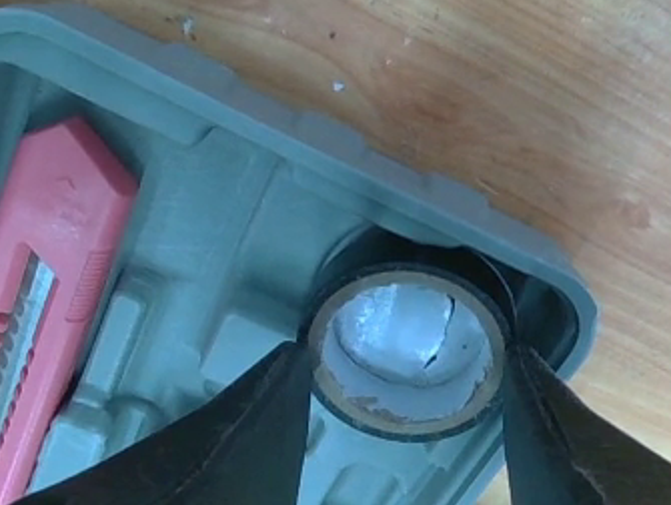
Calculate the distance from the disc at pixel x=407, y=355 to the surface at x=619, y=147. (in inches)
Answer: 2.3
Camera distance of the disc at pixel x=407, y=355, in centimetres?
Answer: 15.7
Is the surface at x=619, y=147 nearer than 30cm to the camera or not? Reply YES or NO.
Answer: YES
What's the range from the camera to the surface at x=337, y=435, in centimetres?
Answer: 17.8
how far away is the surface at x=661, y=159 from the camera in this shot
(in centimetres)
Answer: 14.7
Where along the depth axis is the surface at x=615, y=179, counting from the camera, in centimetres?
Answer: 15.0
